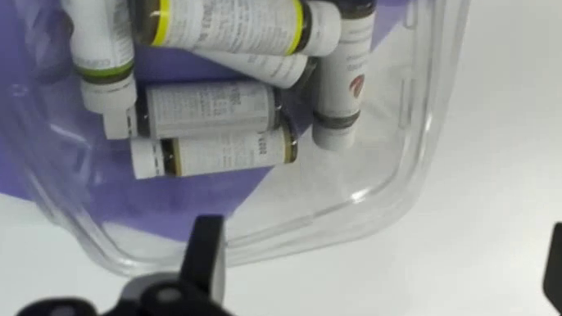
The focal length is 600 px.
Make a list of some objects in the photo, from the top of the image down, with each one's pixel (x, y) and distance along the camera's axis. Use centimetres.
small white labeled bottle: [292, 72], 24.9 cm
small white labeled bottle: [209, 108], 25.8 cm
small white labeled bottle: [233, 151], 27.8 cm

